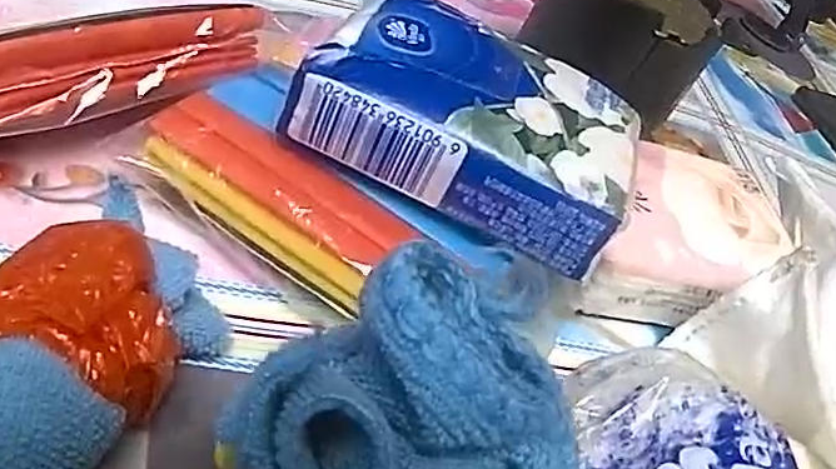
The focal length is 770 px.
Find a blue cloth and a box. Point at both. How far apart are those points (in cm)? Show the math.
Blue cloth: pixel (407, 447), depth: about 9.0 cm
Box: pixel (413, 96), depth: about 14.8 cm
Difference in the image plane: about 6.1 cm
Depth difference = 14.8 - 9.0 = 5.8 cm
Distance = sqrt(difference in the image plane^2 + depth difference^2) = sqrt(6.1^2 + 5.8^2) = 8.4 cm
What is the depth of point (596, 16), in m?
0.208
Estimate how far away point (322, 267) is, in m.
0.150
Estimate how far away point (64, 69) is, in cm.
13.8
